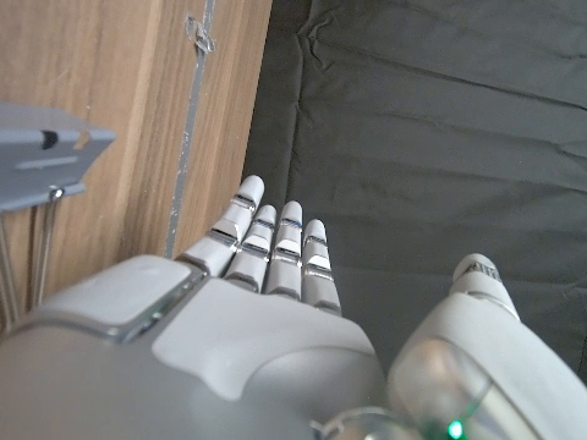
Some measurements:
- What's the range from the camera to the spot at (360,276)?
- 0.547 m
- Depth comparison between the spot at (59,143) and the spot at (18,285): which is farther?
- The spot at (18,285)
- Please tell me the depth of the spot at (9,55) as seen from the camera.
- 0.109 m
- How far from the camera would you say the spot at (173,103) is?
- 0.228 m
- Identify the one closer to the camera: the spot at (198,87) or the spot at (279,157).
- The spot at (198,87)
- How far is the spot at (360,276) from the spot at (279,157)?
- 0.276 m
